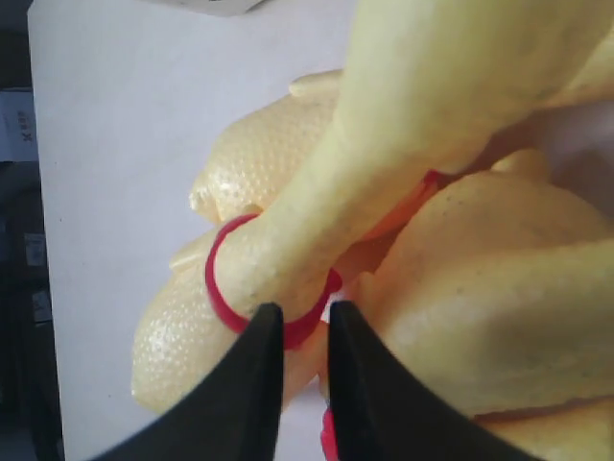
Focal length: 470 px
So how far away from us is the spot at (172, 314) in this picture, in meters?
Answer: 0.191 metres.
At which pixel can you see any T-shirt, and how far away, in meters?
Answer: I'd need a view that shows the T-shirt, and this one doesn't.
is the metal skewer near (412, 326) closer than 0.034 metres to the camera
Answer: I can't spot any metal skewer.
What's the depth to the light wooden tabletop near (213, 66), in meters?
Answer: I can't see the light wooden tabletop here.
